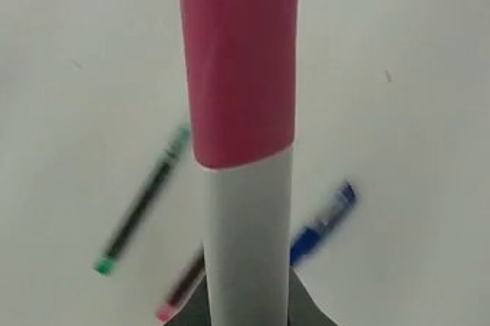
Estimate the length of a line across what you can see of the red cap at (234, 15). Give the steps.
Actual size ≈ 1.2 cm
Opposite edges: (181, 15), (295, 15)
Size in pixels = 295 - 181 = 114 px
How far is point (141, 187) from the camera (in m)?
0.375
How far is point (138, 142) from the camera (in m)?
0.384
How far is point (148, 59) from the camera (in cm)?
39.9
